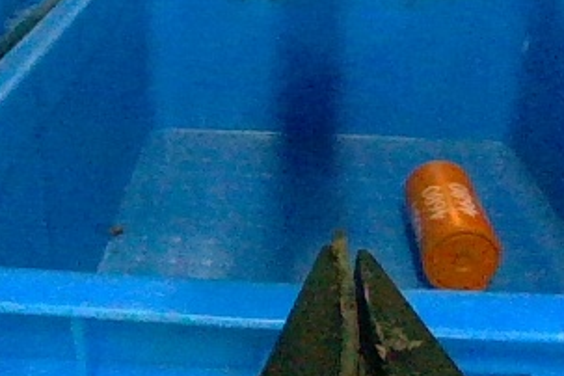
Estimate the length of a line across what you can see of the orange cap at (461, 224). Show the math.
Physical size ~ 4.2 cm
Endpoints: (415, 236), (489, 217)
Apparent size = sqrt((489 - 415)**2 + (236 - 217)**2) = 76 px
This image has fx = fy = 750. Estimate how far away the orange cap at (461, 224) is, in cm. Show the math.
Distance from the camera = focal length * physical size / apparent size = 750 * 4.2 / 76 = 41.4 cm
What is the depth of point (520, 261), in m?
0.460
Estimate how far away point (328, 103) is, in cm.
59.4
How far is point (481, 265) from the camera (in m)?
0.414
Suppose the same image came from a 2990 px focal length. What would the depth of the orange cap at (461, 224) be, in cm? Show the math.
Distance from the camera = focal length * physical size / apparent size = 2990 * 4.2 / 76 = 165.2 cm
